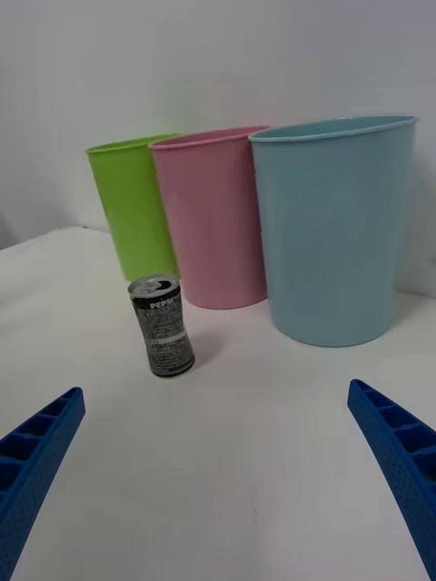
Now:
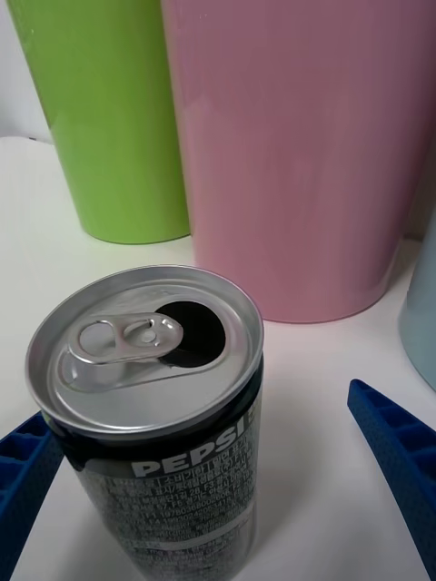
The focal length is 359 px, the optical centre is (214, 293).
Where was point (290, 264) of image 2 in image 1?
[211, 281]
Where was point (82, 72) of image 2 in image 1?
[124, 206]
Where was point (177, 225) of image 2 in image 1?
[171, 272]
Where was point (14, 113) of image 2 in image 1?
[73, 212]
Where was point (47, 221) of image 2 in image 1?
[101, 275]
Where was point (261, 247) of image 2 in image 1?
[198, 274]
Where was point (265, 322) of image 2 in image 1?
[207, 310]
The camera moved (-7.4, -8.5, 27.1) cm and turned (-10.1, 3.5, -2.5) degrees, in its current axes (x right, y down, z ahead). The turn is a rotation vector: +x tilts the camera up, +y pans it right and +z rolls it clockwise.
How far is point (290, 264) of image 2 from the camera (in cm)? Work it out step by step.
In image 1: (211, 281)
Lens distortion: small
Corrected for the turn = (211, 281) rotated by (10.1, -3.5, 2.5) degrees = (191, 216)
Shift in x = 191 - 290 = -99 px
Pixels from centre = 191 - 214 = -23 px
Depth = (focal length * move right - pixels from centre * move ahead) / shift = (359 * (-7.4) - (-23) * 27.1) / (-99) = (-2656.6 - (-623.3)) / (-99) = -2033.3 / (-99) = 20.5 cm
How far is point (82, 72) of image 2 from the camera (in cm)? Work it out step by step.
In image 1: (124, 206)
Lens distortion: too large to triangulate
Depth by eye: about 23.8 cm
